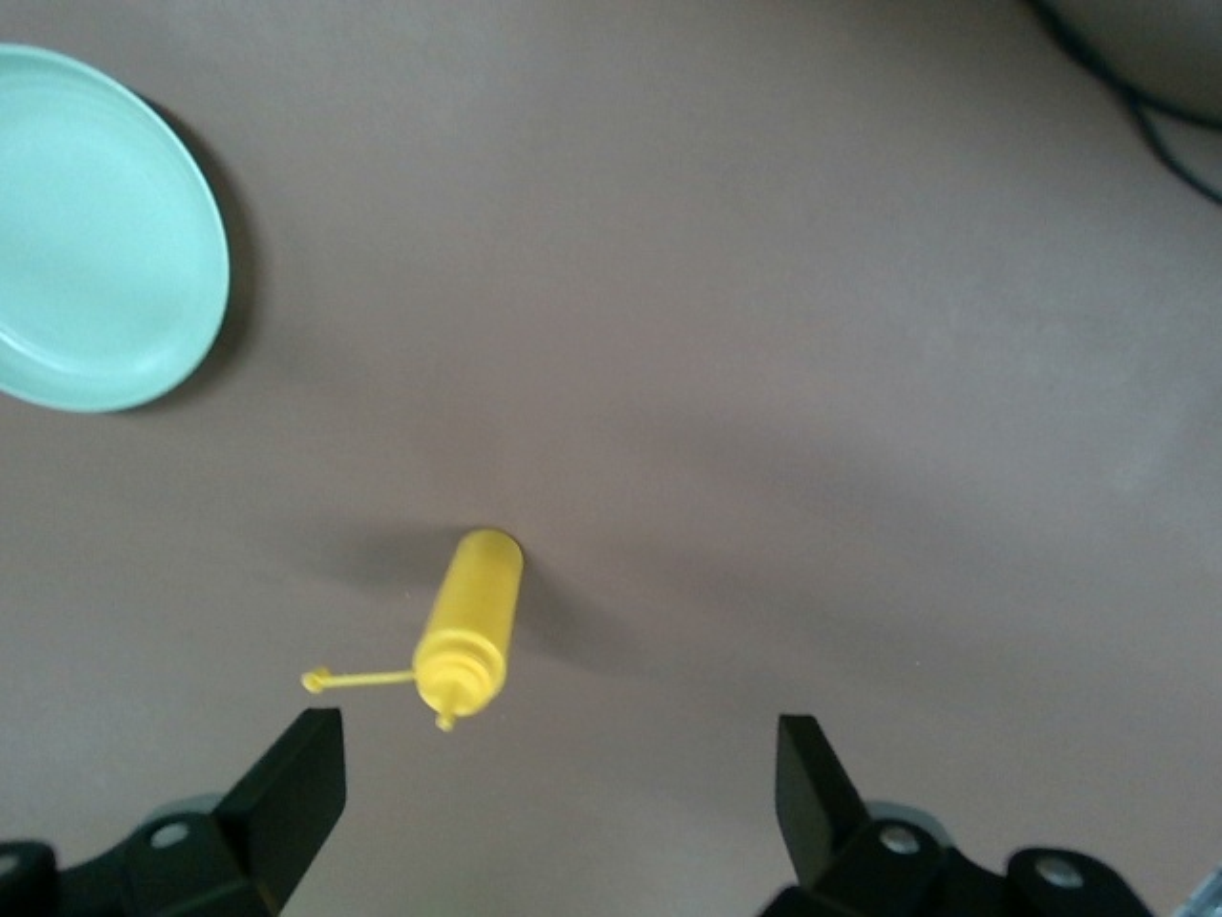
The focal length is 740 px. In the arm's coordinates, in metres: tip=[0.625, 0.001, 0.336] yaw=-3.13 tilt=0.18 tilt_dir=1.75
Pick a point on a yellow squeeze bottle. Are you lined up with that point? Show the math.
Yellow squeeze bottle: at (461, 660)
Spot straight below the gripper: (577, 404)
Offset right in the image ≈ -0.060 m
Offset up in the image ≈ -0.098 m
Image right, in the arm's axes = (cos(yaw), sin(yaw)) = (cos(-3.13), sin(-3.13)) = (-1.000, -0.012)
Image up, in the arm's axes = (-sin(yaw), cos(yaw)) = (0.012, -1.000)
Move = offset right · image right + offset up · image up = -0.060 · (-1.000, -0.012) + (-0.098) · (0.012, -1.000) = (0.059, 0.099) m
New position = tip + move = (0.625, 0.001) + (0.059, 0.099) = (0.684, 0.100) m
Distance to move = √(0.059² + 0.099²) = 0.115 m
Lined up (within 0.02 m)? 0.115 ≥ 0.02, so no
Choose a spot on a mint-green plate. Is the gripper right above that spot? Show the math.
Mint-green plate: at (111, 234)
Spot straight below the gripper: (577, 404)
Offset right in the image ≈ -0.277 m
Offset up in the image ≈ 0.112 m
Image right, in the arm's axes = (cos(yaw), sin(yaw)) = (cos(-3.13), sin(-3.13)) = (-1.000, -0.012)
Image up, in the arm's axes = (-sin(yaw), cos(yaw)) = (0.012, -1.000)
Move = offset right · image right + offset up · image up = -0.277 · (-1.000, -0.012) + 0.112 · (0.012, -1.000) = (0.278, -0.109) m
New position = tip + move = (0.625, 0.001) + (0.278, -0.109) = (0.903, -0.108) m
Distance to move = √(0.278² + (-0.109)²) = 0.299 m
Lined up (within 0.02 m)? 0.299 ≥ 0.02, so no
